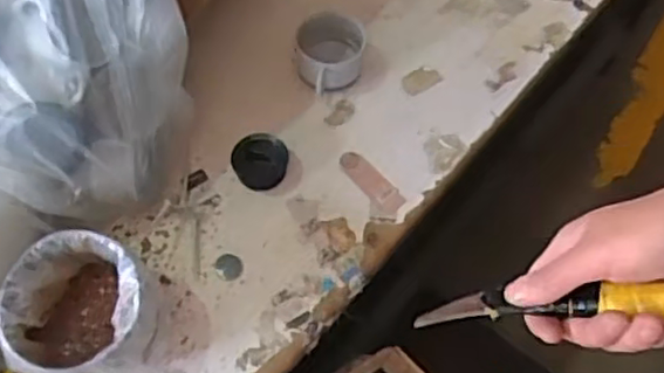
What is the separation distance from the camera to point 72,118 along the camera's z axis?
76.7 centimetres

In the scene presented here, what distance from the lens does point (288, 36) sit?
1096 millimetres

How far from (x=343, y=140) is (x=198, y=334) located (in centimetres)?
30.2

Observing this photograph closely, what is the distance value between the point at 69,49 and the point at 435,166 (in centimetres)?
45.9

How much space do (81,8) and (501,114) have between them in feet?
1.741

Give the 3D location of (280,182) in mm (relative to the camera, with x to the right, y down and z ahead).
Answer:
(-64, -4, 936)

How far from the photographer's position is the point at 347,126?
97.3 centimetres

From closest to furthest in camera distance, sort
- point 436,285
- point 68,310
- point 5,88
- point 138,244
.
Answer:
point 5,88, point 68,310, point 138,244, point 436,285

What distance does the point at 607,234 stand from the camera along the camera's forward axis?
448 millimetres

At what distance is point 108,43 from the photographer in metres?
0.780

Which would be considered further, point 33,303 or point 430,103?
point 430,103

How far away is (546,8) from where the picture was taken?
3.526ft

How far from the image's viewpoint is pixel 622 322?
44.9 centimetres

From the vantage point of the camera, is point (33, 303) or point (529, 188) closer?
point (33, 303)

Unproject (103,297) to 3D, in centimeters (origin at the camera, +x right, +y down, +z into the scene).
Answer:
(-25.4, 12.4, 82.8)

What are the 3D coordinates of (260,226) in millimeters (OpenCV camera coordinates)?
(-86, 48, 910)

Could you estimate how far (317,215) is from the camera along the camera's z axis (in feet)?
3.019

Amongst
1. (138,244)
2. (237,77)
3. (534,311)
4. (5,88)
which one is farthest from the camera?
(237,77)

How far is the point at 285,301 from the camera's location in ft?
2.842

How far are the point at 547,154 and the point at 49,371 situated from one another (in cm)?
120.8

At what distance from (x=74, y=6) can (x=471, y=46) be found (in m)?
0.530

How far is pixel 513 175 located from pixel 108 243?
1.040 meters

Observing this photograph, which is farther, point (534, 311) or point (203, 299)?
point (203, 299)
